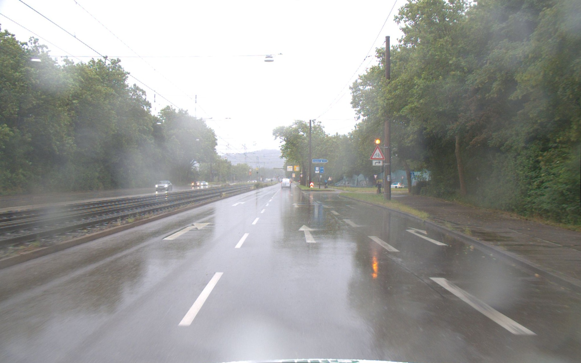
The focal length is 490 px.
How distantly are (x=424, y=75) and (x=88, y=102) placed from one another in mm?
44415

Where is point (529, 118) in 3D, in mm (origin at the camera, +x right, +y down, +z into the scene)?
(10769, -2631, 22435)

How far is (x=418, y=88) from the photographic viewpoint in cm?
3263

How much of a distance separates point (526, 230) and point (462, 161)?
19.6 metres

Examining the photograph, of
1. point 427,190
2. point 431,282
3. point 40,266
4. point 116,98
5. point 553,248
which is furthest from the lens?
point 116,98

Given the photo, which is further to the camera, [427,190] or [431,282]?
[427,190]

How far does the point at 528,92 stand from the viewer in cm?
2056

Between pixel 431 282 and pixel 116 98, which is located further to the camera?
pixel 116 98

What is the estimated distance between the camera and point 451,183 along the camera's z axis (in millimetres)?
38341

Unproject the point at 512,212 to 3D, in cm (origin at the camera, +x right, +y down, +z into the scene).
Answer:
(953, 144, 2142)

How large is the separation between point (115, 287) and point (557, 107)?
16.4 metres

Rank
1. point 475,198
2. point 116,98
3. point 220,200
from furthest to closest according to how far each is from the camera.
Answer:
point 116,98, point 220,200, point 475,198

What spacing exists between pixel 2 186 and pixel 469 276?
46.3m

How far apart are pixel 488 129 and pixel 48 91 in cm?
4206

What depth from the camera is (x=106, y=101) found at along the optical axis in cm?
6184

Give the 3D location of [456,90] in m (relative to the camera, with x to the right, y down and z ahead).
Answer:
(9.11, -4.73, 27.62)

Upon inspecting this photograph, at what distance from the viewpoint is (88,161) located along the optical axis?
63149mm

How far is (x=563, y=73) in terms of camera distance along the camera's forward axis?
17063mm

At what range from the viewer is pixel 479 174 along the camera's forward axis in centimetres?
2952

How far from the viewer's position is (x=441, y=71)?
2941 cm

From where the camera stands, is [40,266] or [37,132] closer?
[40,266]

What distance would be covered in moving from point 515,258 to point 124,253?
315 inches

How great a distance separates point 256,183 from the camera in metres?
79.1
